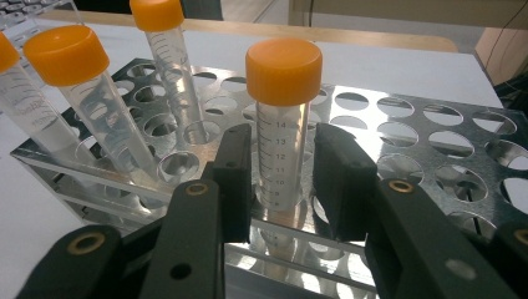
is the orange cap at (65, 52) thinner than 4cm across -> Yes
